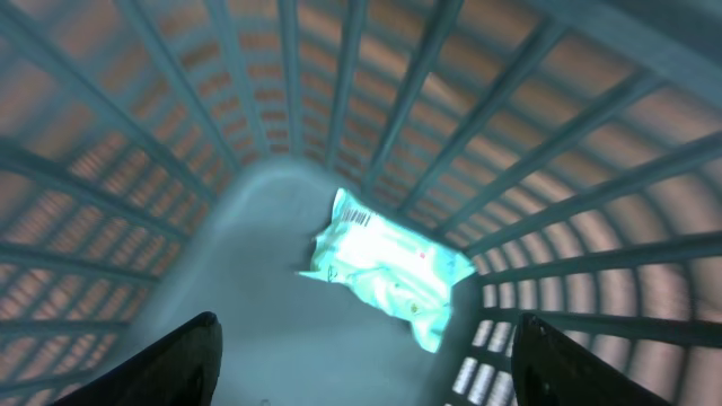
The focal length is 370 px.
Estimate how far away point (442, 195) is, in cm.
25.4
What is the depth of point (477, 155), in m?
0.197
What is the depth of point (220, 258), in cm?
29.6
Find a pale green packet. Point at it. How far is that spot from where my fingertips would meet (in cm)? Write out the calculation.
Where the fingertips would meet: pixel (358, 333), depth: about 9.5 cm
Pale green packet: pixel (399, 270), depth: about 27.5 cm
Ahead = object depth - fingertip depth = 27.5 - 9.5 = 18.0 cm
Right of the fingertips: about 2.9 cm
Down from the fingertips: about 1.6 cm
Straight-line distance = sqrt(ahead^2 + right^2 + down^2) = sqrt(18.0^2 + 2.9^2 + 1.6^2) = 18.3 cm
